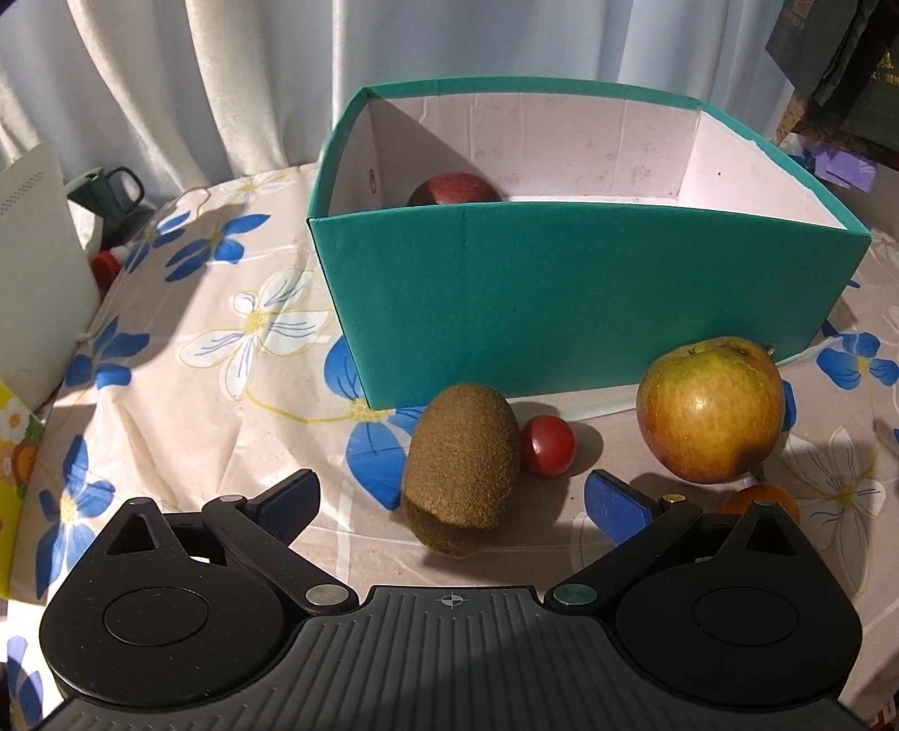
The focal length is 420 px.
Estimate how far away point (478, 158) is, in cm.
30.5
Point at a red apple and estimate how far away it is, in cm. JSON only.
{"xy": [455, 189], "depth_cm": 21.5}
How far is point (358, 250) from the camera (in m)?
0.134
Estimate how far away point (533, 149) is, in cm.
30.2
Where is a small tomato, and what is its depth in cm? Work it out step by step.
Location: (548, 446)
Edges: (549, 415), (549, 477)
Apparent size = 477 - 415 = 62 px
Real size: about 2.7 cm
Depth = focal length * real size / apparent size = 420 * 2.7 / 62 = 18.3 cm
